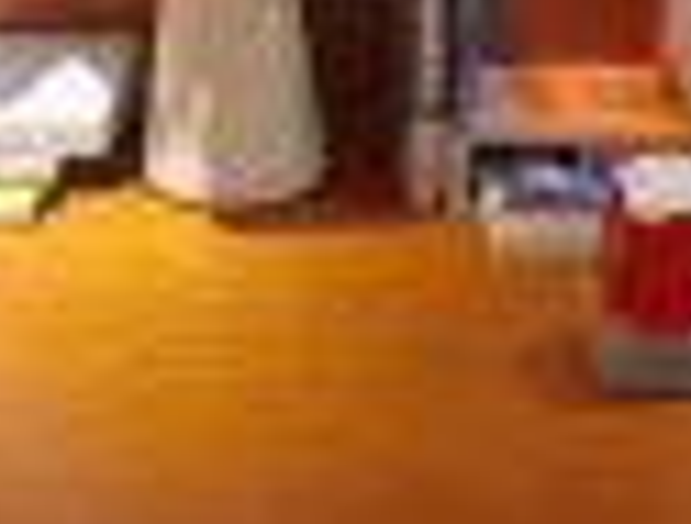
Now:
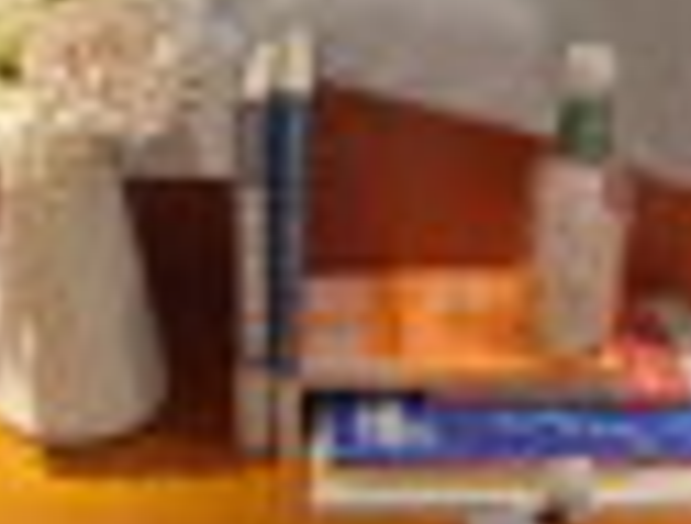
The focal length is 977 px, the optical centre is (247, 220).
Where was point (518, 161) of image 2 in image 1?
out of view
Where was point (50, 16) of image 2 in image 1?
out of view
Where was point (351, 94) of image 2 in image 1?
out of view
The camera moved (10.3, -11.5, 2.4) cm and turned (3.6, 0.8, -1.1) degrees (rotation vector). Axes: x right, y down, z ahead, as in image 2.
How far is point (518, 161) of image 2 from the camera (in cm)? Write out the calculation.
Match in image 1: out of view, so can't triangulate
Estimated depth ≈ 70.7 cm
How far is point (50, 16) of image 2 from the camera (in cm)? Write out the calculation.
Match in image 1: out of view, so can't triangulate
Estimated depth ≈ 49.8 cm
